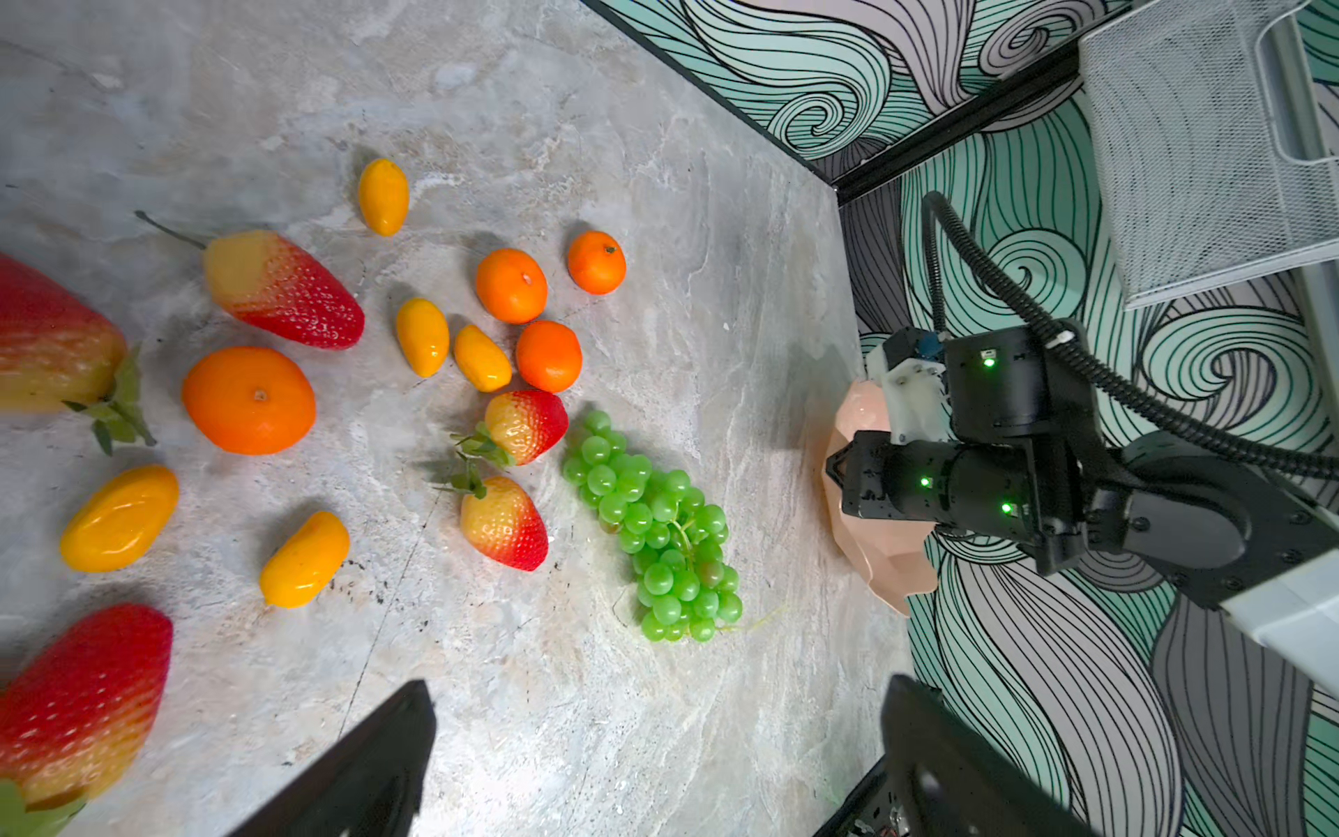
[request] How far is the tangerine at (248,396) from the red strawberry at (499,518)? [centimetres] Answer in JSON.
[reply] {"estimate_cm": 11.7}
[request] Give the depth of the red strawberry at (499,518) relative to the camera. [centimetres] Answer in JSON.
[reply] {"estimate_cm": 25.1}
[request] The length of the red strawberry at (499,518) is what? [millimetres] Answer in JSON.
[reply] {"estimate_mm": 54}
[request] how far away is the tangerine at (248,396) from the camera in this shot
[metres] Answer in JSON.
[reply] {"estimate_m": 0.189}
